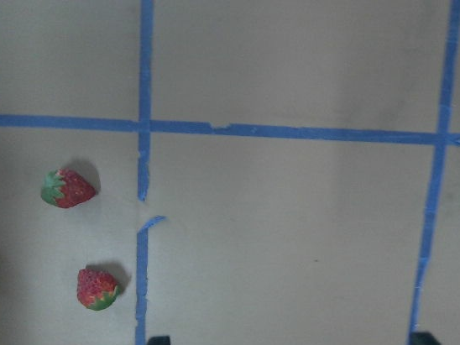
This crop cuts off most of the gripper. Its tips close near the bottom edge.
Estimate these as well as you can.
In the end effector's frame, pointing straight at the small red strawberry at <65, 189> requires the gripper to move up.
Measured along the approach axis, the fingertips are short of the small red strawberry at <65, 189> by 14.8 cm.
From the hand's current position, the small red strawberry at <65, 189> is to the left.
